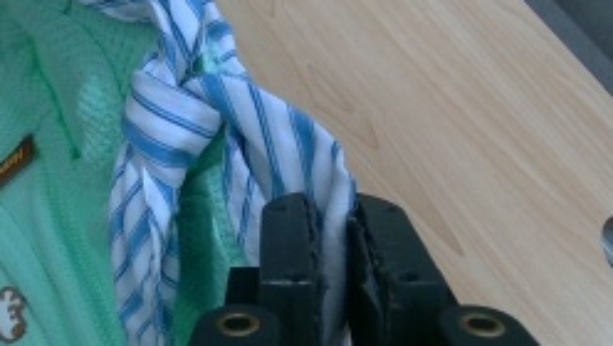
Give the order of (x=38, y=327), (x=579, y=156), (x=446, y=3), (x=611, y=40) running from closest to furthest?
1. (x=38, y=327)
2. (x=579, y=156)
3. (x=446, y=3)
4. (x=611, y=40)

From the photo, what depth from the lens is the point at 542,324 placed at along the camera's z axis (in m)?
0.273

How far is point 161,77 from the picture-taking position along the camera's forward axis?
0.306 feet

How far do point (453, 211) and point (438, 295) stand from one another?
0.226 meters

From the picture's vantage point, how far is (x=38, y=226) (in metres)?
0.205

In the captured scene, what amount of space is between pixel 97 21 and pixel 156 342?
0.233ft

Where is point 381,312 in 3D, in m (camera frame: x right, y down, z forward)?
(0.010, 0.019, 0.072)

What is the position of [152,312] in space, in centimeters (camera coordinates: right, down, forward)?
(-2.7, 2.5, 9.2)

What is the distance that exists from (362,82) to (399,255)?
244mm

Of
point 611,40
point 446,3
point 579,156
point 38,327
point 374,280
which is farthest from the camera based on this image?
point 611,40

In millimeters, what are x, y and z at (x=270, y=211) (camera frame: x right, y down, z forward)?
(-6, 6, 86)

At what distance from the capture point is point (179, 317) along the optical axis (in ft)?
0.348

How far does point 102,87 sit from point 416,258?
83mm

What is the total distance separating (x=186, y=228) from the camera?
101 mm

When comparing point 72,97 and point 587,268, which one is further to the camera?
point 587,268

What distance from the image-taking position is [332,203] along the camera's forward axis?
86mm

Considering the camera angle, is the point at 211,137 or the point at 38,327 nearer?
the point at 211,137

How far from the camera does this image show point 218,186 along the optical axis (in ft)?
0.316

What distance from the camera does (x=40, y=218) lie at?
0.204 meters

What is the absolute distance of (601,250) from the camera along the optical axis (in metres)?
0.308

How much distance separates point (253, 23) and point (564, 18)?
4.137 feet

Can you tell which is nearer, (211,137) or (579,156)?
(211,137)

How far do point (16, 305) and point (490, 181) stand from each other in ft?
0.805
